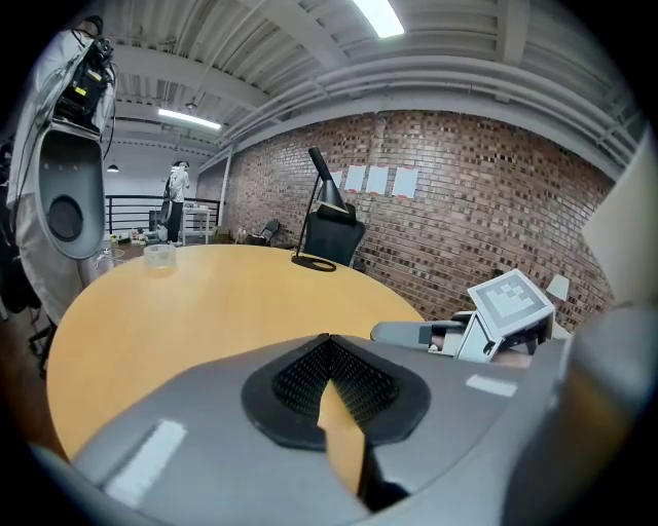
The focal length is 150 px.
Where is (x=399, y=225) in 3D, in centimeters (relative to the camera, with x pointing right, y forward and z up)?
(70.3, 143.6, 35.5)

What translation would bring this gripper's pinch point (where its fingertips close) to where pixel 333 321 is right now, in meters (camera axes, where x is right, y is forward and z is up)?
(0.004, 0.237, -0.086)

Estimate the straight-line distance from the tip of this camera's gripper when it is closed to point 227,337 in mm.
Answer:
230

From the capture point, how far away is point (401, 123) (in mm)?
1265

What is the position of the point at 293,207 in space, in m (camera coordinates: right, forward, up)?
(-0.535, 2.283, 0.836)

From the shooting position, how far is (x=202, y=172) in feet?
14.174

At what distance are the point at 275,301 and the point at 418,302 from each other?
1.476 metres

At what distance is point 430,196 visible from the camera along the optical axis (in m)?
1.239

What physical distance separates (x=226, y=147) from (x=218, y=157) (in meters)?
0.623

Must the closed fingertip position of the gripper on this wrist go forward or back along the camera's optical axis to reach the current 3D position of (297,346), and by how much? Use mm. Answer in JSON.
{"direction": "back", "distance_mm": 19}

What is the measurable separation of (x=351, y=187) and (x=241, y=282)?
166.5 centimetres

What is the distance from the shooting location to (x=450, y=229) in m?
1.169

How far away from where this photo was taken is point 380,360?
0.073m

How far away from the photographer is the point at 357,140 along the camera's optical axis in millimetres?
1581

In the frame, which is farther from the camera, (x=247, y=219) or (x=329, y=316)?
(x=247, y=219)

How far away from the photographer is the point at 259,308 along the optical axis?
0.329 metres

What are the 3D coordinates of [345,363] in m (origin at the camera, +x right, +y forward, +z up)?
(0.011, 0.088, -0.065)

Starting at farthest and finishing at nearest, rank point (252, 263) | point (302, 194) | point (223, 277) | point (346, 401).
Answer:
point (302, 194)
point (252, 263)
point (223, 277)
point (346, 401)

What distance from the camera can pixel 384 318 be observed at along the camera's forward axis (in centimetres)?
39.4

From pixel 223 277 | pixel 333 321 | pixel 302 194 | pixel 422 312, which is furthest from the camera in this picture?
pixel 302 194

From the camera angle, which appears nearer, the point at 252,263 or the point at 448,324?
the point at 448,324

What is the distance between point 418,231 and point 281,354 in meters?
1.573

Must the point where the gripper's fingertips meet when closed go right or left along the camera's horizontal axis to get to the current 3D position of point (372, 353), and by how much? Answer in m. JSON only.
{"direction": "right", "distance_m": 0.018}

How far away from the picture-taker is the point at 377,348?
0.287 ft

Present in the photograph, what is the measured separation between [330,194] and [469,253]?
1.339m

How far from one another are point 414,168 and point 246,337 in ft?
5.831

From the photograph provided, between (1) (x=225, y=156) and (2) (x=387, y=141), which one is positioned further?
(1) (x=225, y=156)
